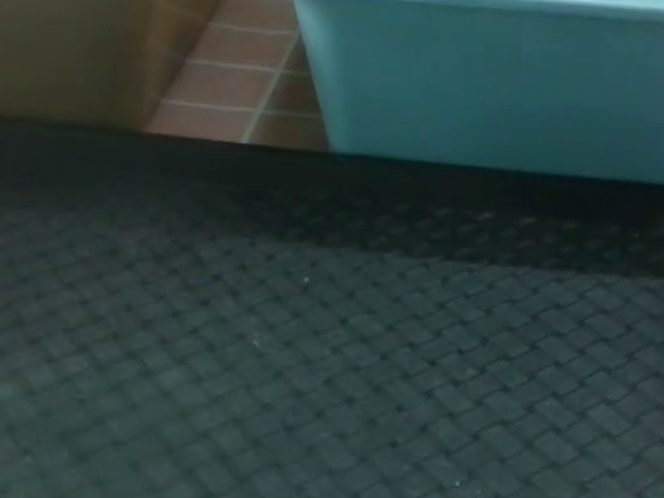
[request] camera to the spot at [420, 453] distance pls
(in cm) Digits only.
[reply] 32.3
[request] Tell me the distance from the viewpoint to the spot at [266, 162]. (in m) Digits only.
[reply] 0.430
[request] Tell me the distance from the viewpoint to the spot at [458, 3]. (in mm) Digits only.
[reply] 357
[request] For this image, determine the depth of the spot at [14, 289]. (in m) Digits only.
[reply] 0.384
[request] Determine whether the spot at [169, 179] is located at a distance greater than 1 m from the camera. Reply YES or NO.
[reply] NO
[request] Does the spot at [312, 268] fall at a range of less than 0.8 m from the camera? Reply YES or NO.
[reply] YES
